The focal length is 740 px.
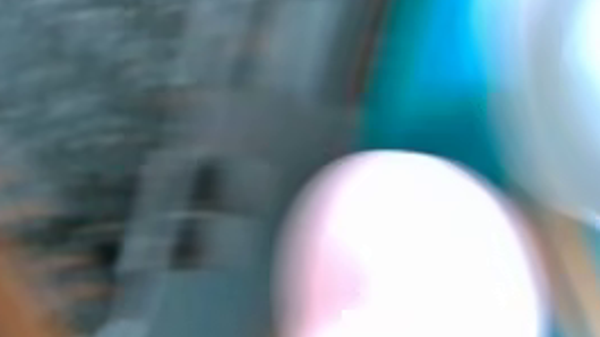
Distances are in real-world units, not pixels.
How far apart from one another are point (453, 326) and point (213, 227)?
0.125m

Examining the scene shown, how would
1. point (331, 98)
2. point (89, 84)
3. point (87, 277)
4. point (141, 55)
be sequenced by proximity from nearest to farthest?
1. point (331, 98)
2. point (87, 277)
3. point (141, 55)
4. point (89, 84)

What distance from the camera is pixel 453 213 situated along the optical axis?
0.311m

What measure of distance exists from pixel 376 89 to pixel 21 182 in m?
0.294

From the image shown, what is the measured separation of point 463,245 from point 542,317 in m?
0.041

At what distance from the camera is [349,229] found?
0.336 m

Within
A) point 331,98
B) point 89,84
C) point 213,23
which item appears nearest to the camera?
point 213,23

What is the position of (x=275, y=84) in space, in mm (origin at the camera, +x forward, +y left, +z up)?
(355, 13, 41)

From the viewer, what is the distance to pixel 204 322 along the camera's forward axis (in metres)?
0.389

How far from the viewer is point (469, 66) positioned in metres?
0.338

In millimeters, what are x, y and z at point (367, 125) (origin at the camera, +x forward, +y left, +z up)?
(375, -34, 22)

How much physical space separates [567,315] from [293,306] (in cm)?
12.2

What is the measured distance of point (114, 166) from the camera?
50.3 centimetres

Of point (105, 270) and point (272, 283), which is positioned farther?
point (105, 270)

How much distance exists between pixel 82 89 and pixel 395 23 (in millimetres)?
274

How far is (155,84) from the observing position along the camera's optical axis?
483 mm

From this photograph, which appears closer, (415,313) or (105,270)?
(415,313)

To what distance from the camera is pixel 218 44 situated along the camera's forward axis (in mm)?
327

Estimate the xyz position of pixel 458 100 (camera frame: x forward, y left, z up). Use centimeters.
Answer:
(34.2, -7.2, 3.2)

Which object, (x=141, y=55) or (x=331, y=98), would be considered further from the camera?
(x=141, y=55)

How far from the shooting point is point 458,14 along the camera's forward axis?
1.125 feet

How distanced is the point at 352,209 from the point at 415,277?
0.133 feet

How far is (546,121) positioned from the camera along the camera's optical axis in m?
0.292
